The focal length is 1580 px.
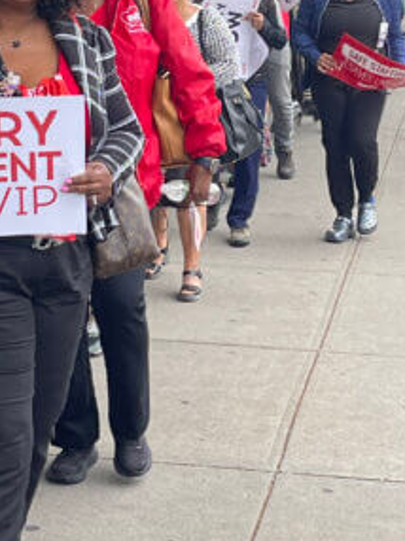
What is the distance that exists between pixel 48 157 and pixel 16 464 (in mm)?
702

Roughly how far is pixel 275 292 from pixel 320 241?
1366mm

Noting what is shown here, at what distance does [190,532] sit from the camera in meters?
4.73

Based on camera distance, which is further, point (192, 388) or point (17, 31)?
point (192, 388)

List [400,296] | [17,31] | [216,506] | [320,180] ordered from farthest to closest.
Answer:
[320,180]
[400,296]
[216,506]
[17,31]

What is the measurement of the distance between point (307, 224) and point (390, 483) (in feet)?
15.1

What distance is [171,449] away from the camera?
18.0ft

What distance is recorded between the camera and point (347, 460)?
5367 mm

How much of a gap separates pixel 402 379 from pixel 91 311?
1.48m

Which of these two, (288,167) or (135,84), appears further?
(288,167)

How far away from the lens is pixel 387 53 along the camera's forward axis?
355 inches

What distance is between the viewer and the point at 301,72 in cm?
1373

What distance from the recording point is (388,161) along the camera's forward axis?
12.2 m

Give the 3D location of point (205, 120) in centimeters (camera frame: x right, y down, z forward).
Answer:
(1, -50, 527)

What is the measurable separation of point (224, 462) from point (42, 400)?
1638 mm

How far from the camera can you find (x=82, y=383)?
197 inches

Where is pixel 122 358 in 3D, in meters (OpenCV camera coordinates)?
(-0.25, 0.27, 5.01)

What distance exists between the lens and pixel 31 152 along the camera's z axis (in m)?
3.64

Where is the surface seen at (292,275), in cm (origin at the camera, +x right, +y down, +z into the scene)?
(47, 2, 825)

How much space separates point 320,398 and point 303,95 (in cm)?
914

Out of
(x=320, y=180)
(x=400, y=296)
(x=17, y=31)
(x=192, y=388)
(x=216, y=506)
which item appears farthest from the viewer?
(x=320, y=180)

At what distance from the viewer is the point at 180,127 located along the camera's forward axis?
614cm
